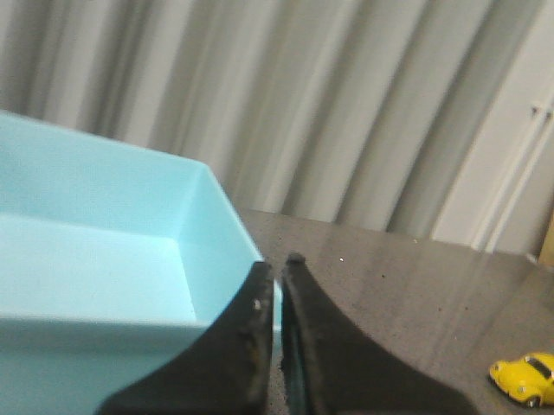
point column 409, row 39 vs the blue box at column 104, row 252 farther: point column 409, row 39
depth gap point column 371, row 255 vs the yellow beetle at column 525, row 379: 30.9 centimeters
nearest to cam (point column 164, row 337|point column 90, row 300): point column 164, row 337
point column 89, row 92 depth estimate: 58.5 centimeters
straight-line distance the blue box at column 104, row 252 to the yellow beetle at column 525, row 379: 43.7 centimeters
straight-line distance point column 409, row 39 to point column 89, row 92: 51.3 centimeters
lens-to-point column 172, row 60 distance: 59.7 centimeters
